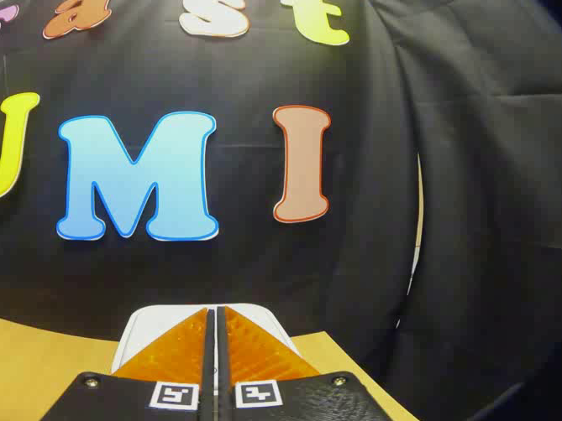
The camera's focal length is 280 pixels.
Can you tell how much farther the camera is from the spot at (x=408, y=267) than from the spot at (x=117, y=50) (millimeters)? 241
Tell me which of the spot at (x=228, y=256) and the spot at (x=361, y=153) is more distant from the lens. spot at (x=361, y=153)
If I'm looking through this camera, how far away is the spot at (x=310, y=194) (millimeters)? 634
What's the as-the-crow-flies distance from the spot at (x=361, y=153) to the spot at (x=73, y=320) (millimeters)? 904
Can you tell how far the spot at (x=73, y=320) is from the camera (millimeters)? 473
